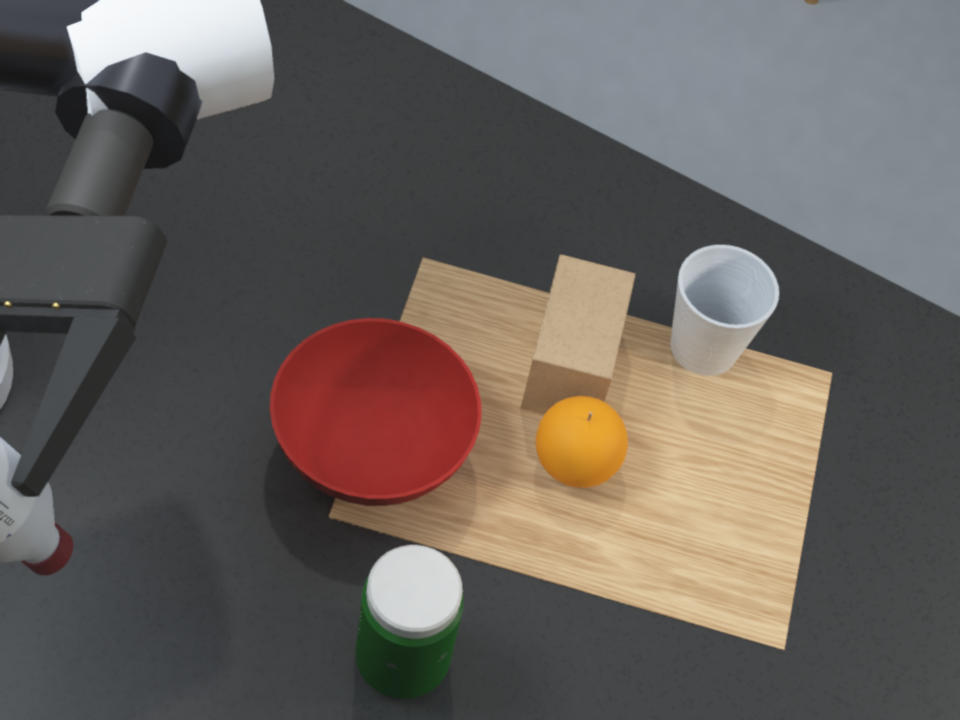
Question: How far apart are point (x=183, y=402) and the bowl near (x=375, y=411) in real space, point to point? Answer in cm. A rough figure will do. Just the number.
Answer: 15

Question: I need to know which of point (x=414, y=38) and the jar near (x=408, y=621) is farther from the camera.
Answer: point (x=414, y=38)

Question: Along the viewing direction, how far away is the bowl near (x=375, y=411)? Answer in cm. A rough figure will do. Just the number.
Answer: 134

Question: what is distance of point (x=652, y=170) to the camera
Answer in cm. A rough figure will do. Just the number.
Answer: 152

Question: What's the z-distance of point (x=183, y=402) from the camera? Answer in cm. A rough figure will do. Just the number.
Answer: 133

